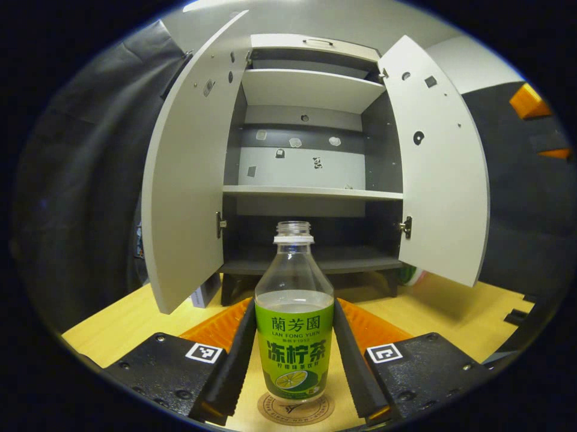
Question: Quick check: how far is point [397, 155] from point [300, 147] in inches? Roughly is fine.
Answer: approx. 14 inches

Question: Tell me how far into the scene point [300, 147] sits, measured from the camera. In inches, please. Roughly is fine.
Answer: approx. 27 inches

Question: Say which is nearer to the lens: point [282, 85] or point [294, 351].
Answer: point [294, 351]

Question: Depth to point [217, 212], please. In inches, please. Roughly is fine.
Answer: approx. 15 inches

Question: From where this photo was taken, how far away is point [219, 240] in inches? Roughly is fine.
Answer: approx. 16 inches

